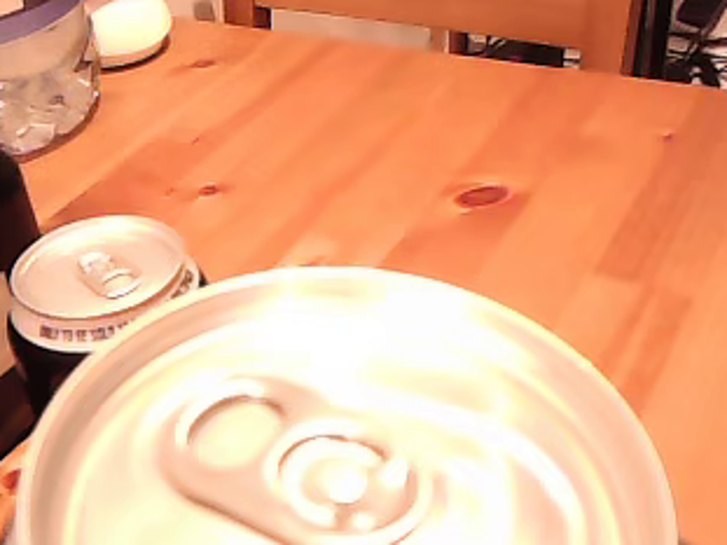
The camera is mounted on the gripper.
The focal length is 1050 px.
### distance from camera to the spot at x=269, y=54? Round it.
72 cm

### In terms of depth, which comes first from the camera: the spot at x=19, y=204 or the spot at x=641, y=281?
the spot at x=19, y=204

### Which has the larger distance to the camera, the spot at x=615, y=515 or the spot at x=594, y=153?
the spot at x=594, y=153

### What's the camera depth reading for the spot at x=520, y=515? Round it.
8 cm

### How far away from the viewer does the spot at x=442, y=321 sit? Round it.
10 cm

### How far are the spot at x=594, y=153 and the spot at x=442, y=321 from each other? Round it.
50 cm

